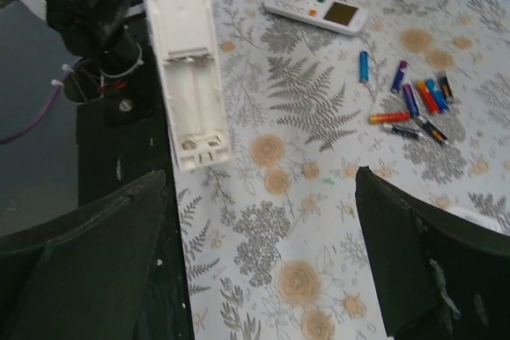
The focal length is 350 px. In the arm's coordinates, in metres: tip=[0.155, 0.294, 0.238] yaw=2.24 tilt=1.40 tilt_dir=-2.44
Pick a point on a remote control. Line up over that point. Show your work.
Remote control: at (317, 11)
Going straight down, the gripper lands at: (301, 265)
Error right in the picture ≈ 0.041 m
Error up in the picture ≈ 0.317 m
Picture right, in the arm's axes = (cos(yaw), sin(yaw)) = (cos(2.24), sin(2.24)) = (-0.620, 0.784)
Picture up, in the arm's axes = (-sin(yaw), cos(yaw)) = (-0.784, -0.620)
Move = error right × picture right + error up × picture up = 0.041 × (-0.620, 0.784) + 0.317 × (-0.784, -0.620) = (-0.274, -0.164) m
Target = tip + move = (0.155, 0.294) + (-0.274, -0.164) = (-0.119, 0.130) m
Length of the move = √((-0.274)² + (-0.164)²) = 0.319 m
Lined up before the move (within 0.02 m)? 0.319 ≥ 0.02, so no
